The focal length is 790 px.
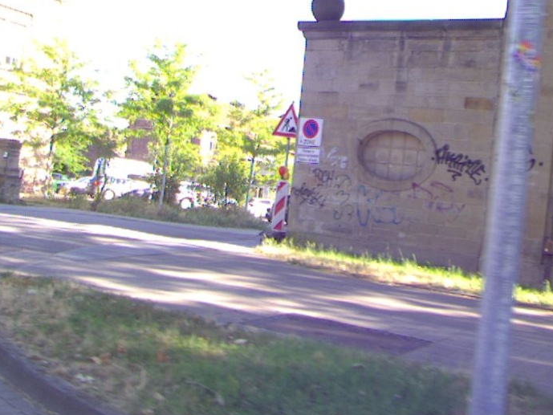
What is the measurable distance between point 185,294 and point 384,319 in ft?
7.59

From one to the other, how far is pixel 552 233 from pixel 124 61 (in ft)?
60.2

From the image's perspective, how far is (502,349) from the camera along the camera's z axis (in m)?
3.90

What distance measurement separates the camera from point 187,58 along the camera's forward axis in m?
29.1

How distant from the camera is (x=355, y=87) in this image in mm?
15933

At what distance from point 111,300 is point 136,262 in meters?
3.43

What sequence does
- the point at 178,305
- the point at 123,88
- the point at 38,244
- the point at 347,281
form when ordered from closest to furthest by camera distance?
the point at 178,305
the point at 347,281
the point at 38,244
the point at 123,88

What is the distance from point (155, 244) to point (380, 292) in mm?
4803

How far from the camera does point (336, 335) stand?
303 inches

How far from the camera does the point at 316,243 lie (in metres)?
16.2

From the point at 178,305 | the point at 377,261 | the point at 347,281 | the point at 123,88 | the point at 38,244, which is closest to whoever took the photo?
the point at 178,305

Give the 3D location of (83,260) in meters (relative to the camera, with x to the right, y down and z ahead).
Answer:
(-2.70, 0.72, 11.45)

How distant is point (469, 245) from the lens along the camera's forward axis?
14.5m

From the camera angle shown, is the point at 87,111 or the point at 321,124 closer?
the point at 321,124

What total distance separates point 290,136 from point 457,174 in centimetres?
398

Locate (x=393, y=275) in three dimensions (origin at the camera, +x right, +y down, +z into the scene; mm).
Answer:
(1825, 1020, 12132)

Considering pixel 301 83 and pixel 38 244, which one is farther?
pixel 301 83

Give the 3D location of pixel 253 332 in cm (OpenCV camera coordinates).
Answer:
(-20, 110, 728)

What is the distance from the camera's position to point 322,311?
29.4 ft

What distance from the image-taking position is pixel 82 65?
3150 centimetres

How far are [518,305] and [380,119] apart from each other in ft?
38.6

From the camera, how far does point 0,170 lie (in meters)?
21.8

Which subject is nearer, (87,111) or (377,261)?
(377,261)
